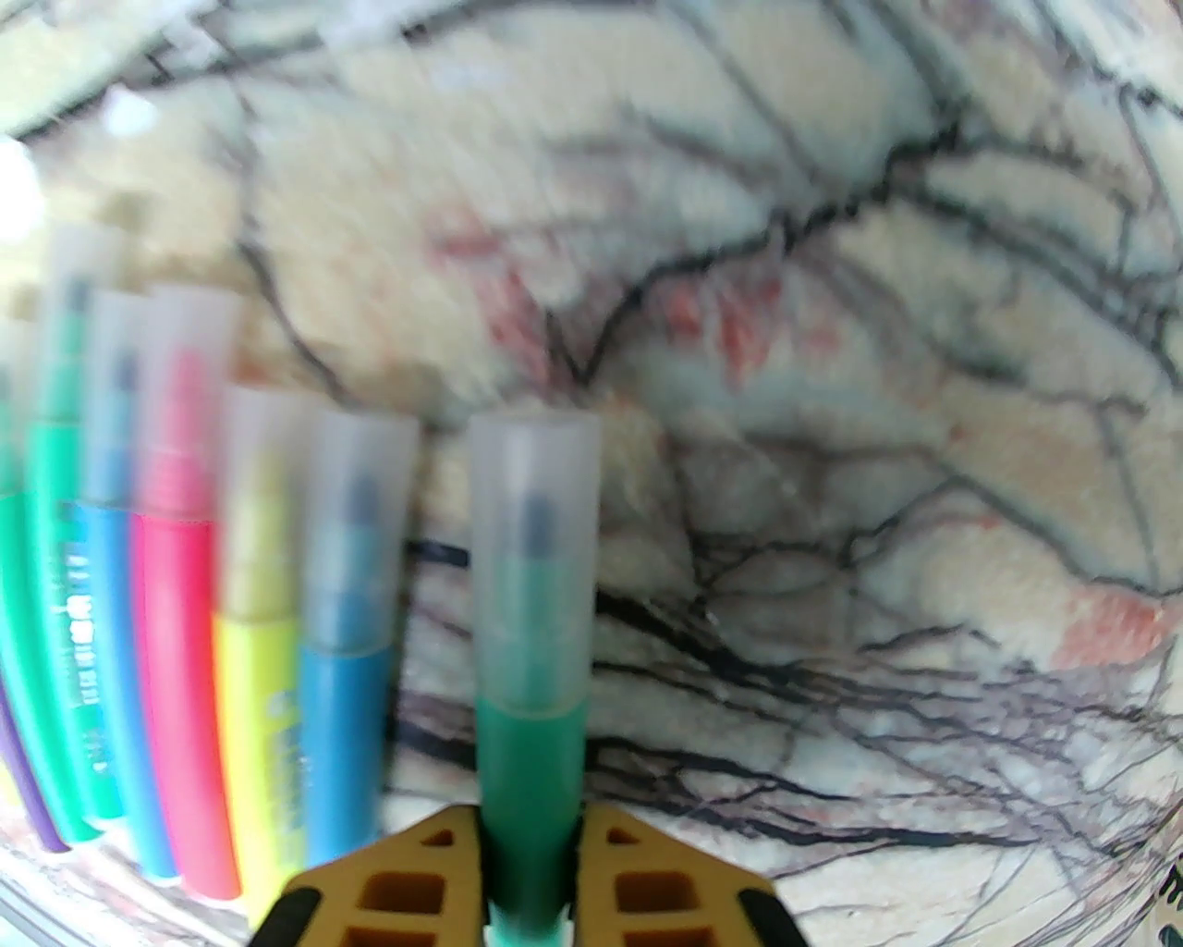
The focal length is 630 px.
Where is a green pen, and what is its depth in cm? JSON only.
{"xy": [84, 254], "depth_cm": 8.9}
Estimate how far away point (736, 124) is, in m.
0.08
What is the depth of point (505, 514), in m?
0.07
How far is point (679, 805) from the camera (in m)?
0.10
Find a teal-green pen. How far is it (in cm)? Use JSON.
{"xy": [536, 465], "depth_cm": 6.7}
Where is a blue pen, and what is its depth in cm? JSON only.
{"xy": [363, 465], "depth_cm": 8.8}
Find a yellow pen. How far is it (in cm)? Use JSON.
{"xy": [256, 629], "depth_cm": 8.8}
